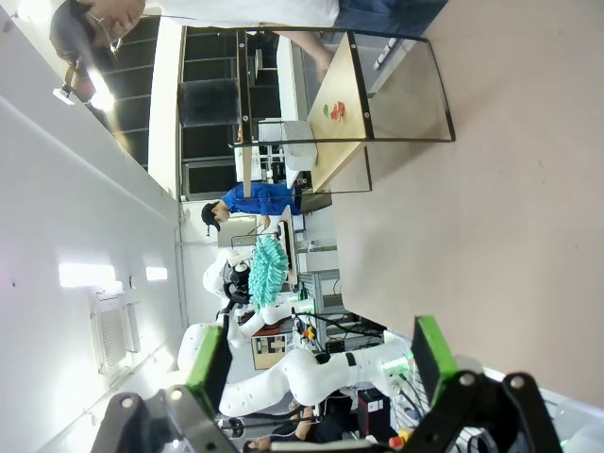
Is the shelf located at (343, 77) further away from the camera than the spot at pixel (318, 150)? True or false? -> False
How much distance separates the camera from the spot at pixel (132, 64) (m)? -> 5.182
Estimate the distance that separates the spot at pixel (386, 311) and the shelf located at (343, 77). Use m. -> 0.591
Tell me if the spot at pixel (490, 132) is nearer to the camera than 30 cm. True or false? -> False
